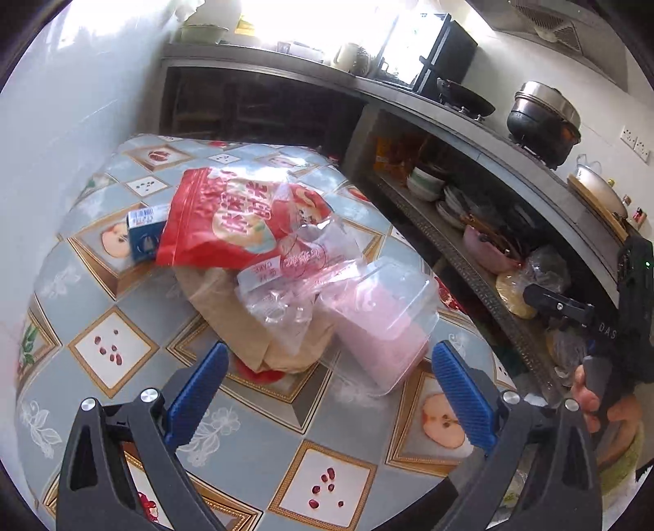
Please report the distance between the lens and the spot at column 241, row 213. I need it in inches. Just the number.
8.9
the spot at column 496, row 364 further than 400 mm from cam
No
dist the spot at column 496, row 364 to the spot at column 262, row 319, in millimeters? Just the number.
323
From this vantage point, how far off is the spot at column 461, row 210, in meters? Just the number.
0.850
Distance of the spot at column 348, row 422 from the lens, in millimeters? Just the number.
188
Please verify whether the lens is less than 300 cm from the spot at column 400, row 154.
Yes
